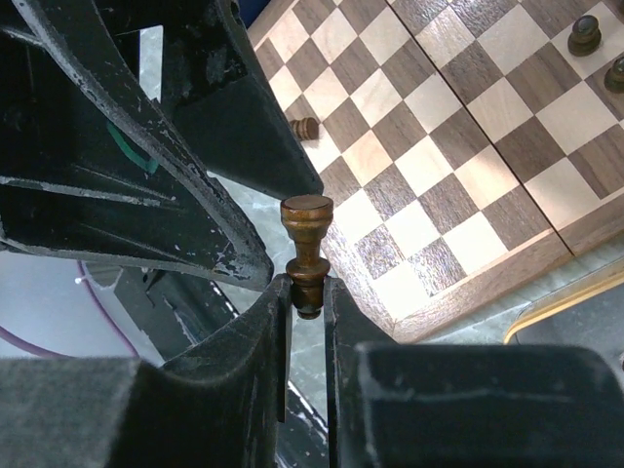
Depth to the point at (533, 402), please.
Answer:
31 mm.
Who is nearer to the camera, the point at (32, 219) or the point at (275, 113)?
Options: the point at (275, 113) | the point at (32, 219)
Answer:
the point at (32, 219)
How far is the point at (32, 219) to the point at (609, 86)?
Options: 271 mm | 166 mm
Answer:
271 mm
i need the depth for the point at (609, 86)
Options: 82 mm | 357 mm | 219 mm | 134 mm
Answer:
219 mm
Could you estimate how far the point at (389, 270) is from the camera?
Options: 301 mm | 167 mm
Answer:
301 mm
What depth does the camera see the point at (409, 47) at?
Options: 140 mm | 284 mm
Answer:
284 mm
